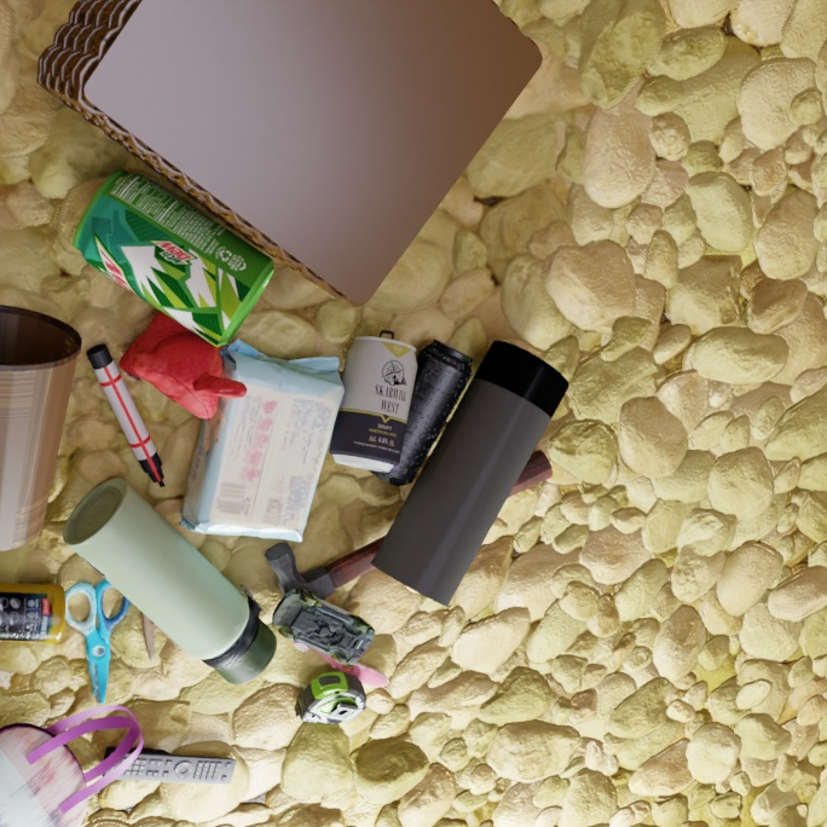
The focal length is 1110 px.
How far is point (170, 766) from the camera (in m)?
1.113
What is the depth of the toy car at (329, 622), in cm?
107.0
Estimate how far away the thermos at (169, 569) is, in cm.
101.7
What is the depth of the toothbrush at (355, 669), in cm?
113.9
